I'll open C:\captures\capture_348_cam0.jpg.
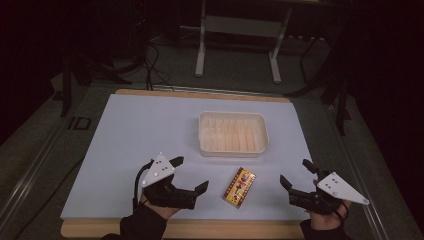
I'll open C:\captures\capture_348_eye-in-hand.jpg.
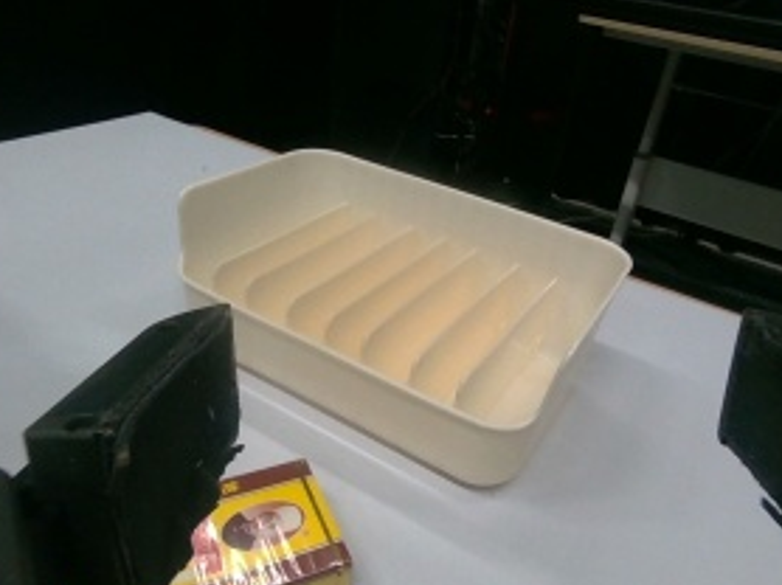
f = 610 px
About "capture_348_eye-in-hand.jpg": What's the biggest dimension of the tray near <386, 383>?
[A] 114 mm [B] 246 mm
[B] 246 mm
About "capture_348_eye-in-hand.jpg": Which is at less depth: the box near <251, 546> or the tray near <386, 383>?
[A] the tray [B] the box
[B] the box
